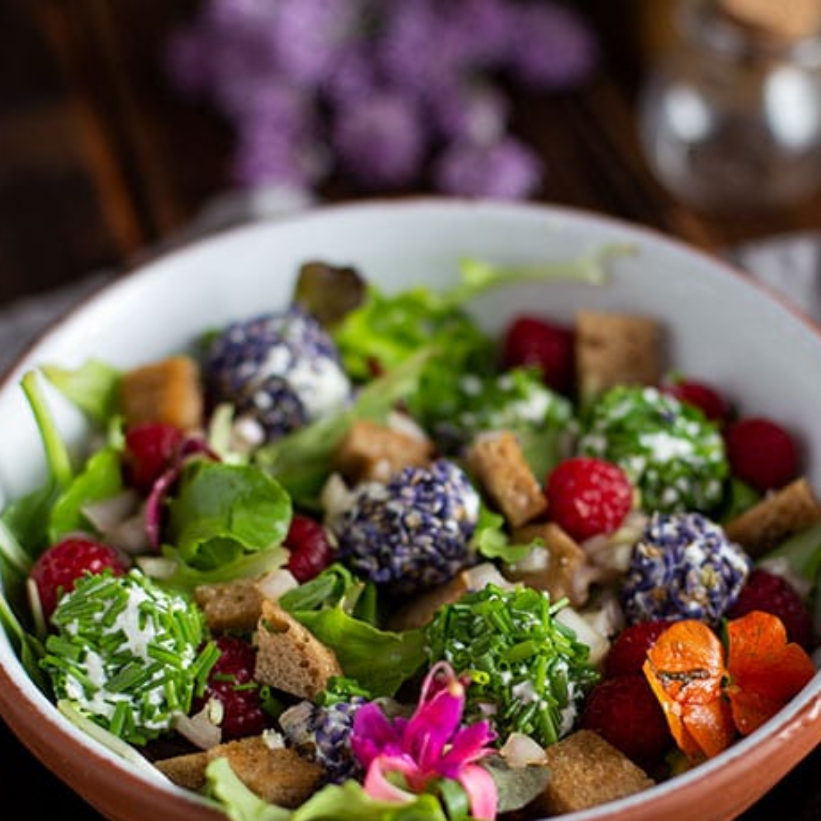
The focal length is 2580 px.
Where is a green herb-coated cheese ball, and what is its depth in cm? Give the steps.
Pixel: (127, 654)
Edge pixels: (61, 600), (190, 702)
Span in the image = √((190 − 61)² + (702 − 600)²) = 164 px
Physical span ≈ 3.2 cm
Depth = focal length × physical span ÷ span in the image = 2580 × 3.2 ÷ 164 = 50.3 cm
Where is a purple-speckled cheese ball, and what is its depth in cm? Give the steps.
Pixel: (411, 527)
Edge pixels: (341, 559), (479, 497)
Span in the image = √((479 − 341)² + (559 − 497)²) = 151 px
Physical span ≈ 3.1 cm
Depth = focal length × physical span ÷ span in the image = 2580 × 3.1 ÷ 151 = 53.0 cm
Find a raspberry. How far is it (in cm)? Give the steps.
Pixel: (629, 718)
Edge pixels: (598, 684), (663, 759)
Span in the image = √((663 − 598)² + (759 − 684)²) = 99 px
Physical span ≈ 1.9 cm
Depth = focal length × physical span ÷ span in the image = 2580 × 1.9 ÷ 99 = 49.5 cm
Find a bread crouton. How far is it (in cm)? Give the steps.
Pixel: (250, 770)
Edge pixels: (157, 762), (322, 777)
Span in the image = √((322 − 157)² + (777 − 762)²) = 166 px
Physical span ≈ 3.2 cm
Depth = focal length × physical span ÷ span in the image = 2580 × 3.2 ÷ 166 = 49.7 cm
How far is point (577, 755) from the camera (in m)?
0.50
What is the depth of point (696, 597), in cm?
52.8
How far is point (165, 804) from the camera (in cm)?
47.5
